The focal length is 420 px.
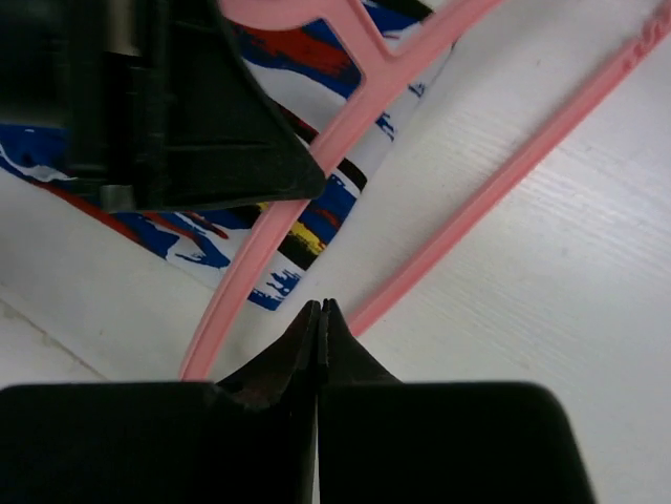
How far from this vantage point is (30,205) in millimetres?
331

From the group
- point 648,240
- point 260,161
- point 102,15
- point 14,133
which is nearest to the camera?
point 102,15

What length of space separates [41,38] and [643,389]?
0.329 meters

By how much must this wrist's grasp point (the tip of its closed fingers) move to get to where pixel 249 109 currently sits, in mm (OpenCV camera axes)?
(-29, -75, 9)

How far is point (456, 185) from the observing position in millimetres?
268

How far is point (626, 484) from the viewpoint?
0.818 feet

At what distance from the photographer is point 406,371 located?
274 millimetres

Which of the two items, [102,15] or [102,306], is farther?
[102,306]

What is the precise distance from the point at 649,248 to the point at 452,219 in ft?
0.385

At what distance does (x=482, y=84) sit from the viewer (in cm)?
26.5

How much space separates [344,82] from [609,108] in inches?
6.43

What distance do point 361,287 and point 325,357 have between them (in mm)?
190

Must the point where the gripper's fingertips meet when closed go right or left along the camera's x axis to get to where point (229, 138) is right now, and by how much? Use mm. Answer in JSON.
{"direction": "left", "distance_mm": 36}

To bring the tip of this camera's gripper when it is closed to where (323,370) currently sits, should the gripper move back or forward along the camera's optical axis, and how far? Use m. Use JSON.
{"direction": "back", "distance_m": 0.066}

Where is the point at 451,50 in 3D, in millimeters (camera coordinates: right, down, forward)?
(74, -133, 268)

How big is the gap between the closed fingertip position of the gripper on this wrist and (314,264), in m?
0.138

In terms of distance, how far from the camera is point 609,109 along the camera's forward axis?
251mm

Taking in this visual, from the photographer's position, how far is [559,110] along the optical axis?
10.09 inches

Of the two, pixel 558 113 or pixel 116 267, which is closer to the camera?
pixel 558 113

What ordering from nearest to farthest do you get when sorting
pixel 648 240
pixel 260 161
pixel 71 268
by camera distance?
pixel 260 161
pixel 648 240
pixel 71 268

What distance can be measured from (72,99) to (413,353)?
22.9 cm

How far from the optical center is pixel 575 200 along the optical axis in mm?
255

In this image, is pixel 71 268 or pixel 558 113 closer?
pixel 558 113

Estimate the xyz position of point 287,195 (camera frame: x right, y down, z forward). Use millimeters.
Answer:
(-22, -26, 184)

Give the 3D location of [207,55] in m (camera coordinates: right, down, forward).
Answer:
(-0.044, -0.068, 0.139)

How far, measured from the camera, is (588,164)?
0.831 ft

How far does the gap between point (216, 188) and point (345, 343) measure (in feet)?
0.315
